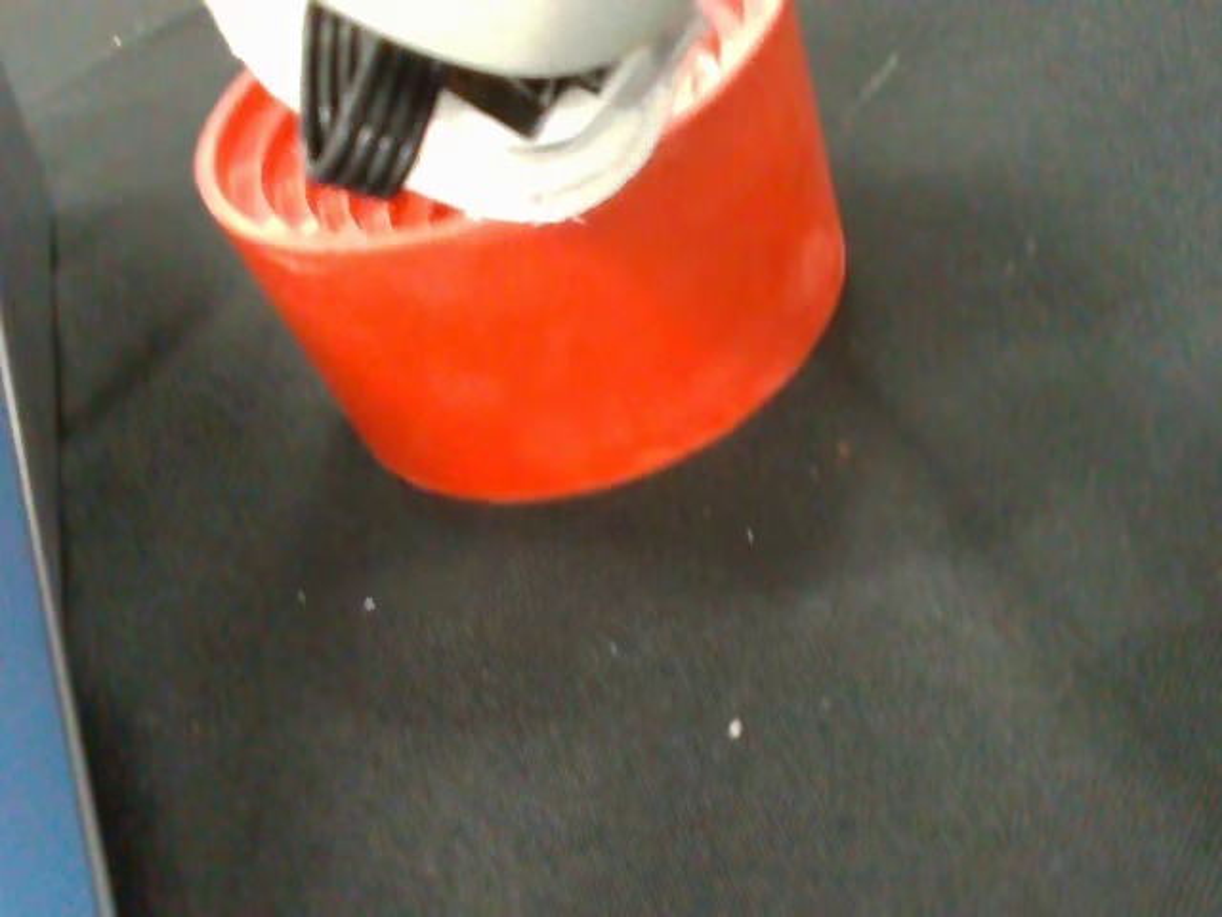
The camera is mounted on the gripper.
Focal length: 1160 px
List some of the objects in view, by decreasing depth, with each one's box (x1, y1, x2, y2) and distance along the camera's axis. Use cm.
- red plastic cup: [195, 0, 844, 502], 15.9 cm
- blue panel: [0, 397, 101, 917], 12.8 cm

